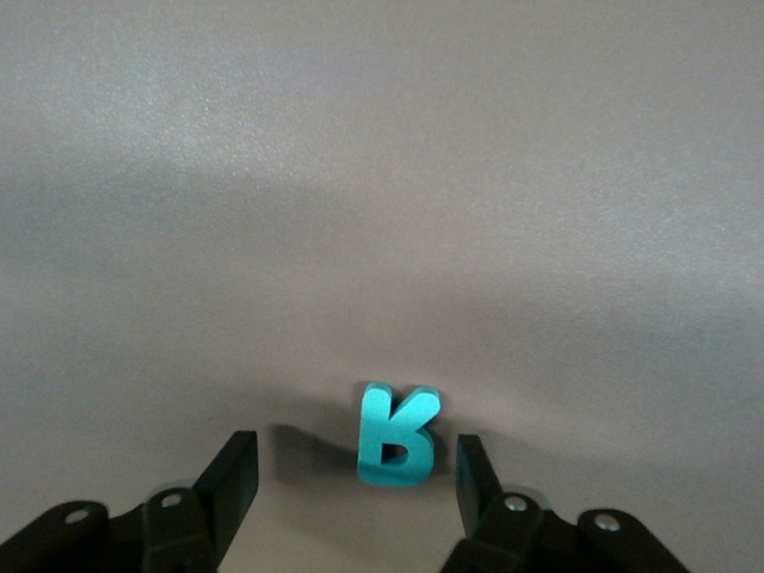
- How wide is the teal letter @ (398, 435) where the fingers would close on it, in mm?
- Around 23 mm
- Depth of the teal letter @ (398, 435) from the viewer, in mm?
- Around 150 mm
